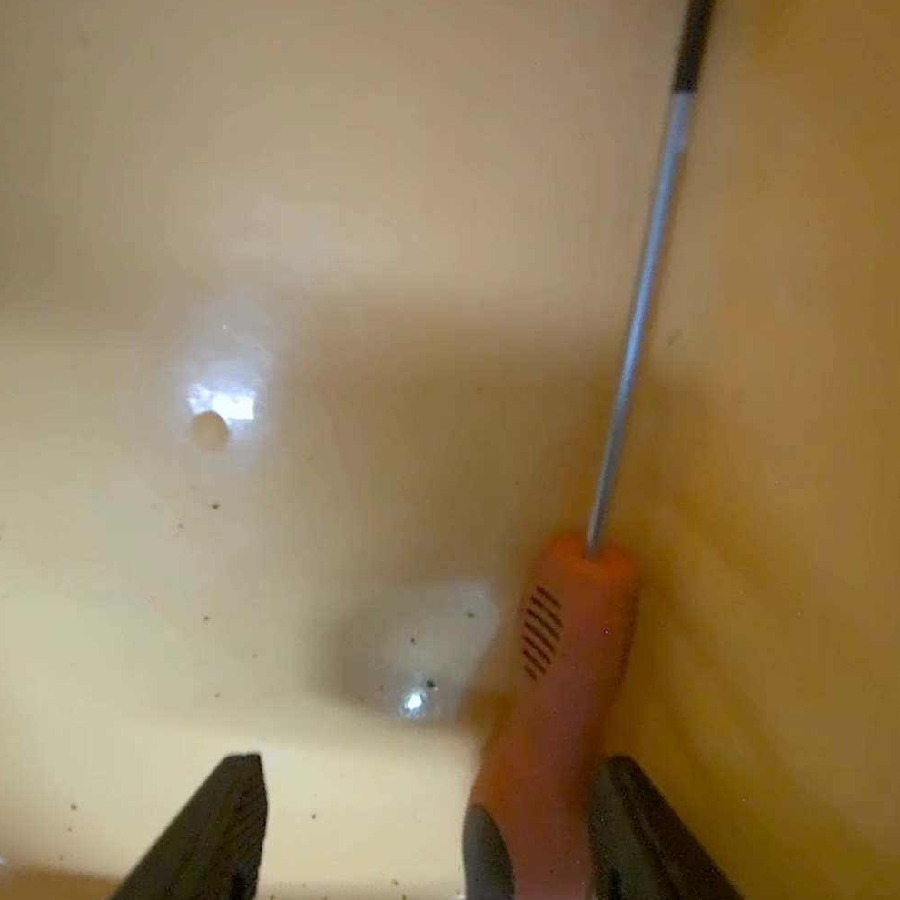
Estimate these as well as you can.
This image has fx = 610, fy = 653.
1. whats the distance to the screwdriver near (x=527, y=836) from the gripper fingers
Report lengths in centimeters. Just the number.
2.6
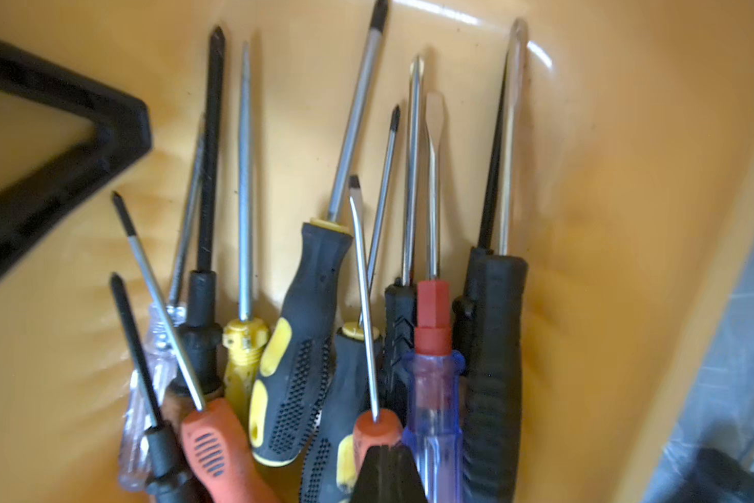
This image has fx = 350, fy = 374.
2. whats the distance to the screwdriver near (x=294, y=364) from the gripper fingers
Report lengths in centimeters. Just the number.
4.0
